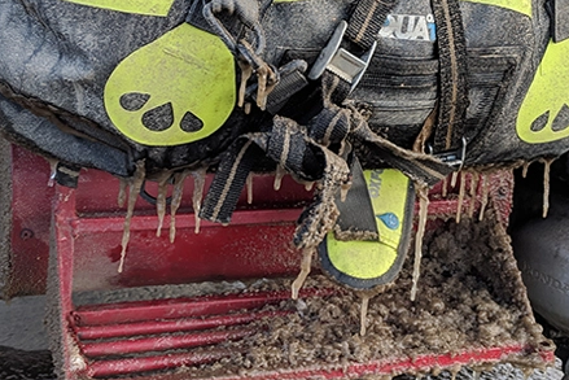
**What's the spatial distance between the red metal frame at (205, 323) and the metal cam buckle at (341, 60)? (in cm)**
38.0 centimetres

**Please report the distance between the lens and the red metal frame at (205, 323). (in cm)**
123.7 centimetres

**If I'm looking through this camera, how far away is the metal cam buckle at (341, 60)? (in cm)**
98.2 centimetres

